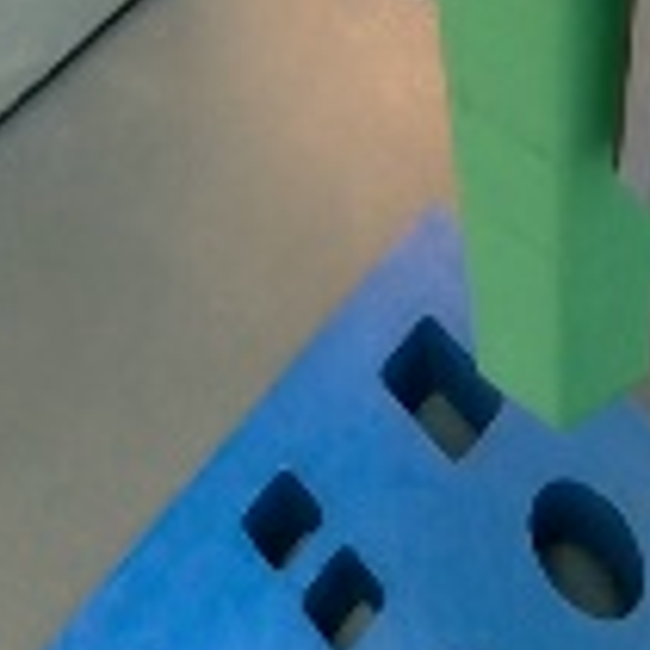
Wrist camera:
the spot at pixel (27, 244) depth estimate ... 48.5 centimeters.
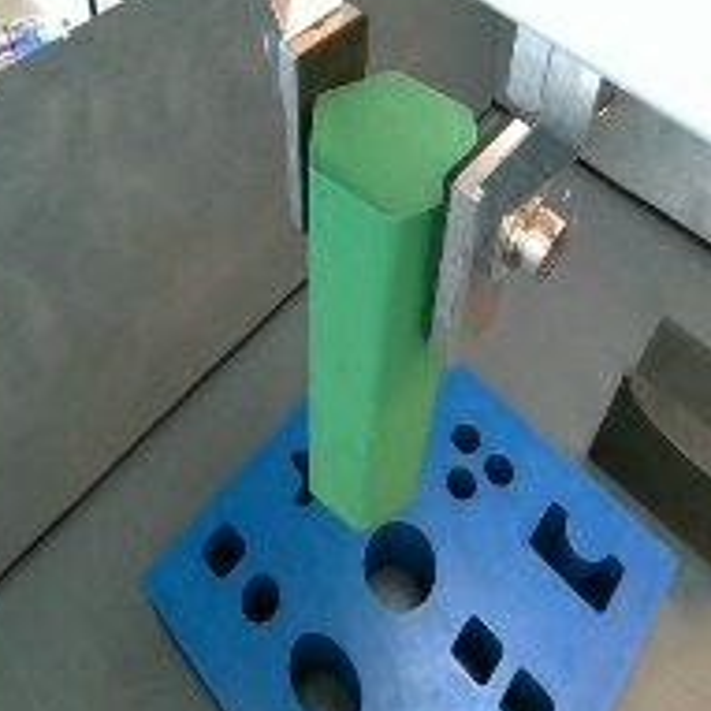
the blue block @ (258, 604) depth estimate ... 35.2 centimeters.
